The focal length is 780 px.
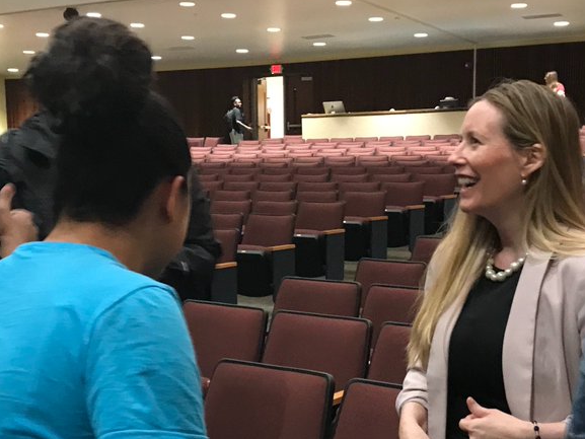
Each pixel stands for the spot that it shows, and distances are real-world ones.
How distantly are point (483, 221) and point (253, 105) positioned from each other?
2042 centimetres

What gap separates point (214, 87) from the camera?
71.4ft

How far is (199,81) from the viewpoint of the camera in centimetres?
2192

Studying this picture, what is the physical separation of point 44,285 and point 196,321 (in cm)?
264

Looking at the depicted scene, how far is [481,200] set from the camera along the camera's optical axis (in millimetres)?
1585

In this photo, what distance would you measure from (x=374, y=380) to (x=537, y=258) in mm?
1132

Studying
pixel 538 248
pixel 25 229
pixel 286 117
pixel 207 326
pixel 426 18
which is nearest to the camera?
pixel 25 229

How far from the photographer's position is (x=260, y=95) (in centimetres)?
2198

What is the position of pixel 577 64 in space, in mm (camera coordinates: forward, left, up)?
(17850, -6415, 3493)

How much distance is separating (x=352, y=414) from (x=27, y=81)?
5.43 feet

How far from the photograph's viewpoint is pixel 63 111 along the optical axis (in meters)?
0.80

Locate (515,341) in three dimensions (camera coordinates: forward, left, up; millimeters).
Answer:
(1458, -414, -227)

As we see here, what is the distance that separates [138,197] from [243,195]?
6448 mm

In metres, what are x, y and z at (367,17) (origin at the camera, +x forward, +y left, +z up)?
(13.57, -1.29, 3.48)

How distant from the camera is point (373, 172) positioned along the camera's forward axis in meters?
8.51

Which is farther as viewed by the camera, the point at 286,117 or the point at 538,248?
the point at 286,117

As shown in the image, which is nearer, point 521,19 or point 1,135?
point 1,135

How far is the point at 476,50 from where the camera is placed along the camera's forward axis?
18.6 m

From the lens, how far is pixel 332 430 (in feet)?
7.99

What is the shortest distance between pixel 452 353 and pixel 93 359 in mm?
1011

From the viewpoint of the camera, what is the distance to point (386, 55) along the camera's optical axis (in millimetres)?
19616

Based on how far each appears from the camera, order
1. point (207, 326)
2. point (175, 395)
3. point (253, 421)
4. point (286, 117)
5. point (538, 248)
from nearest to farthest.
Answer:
point (175, 395) < point (538, 248) < point (253, 421) < point (207, 326) < point (286, 117)
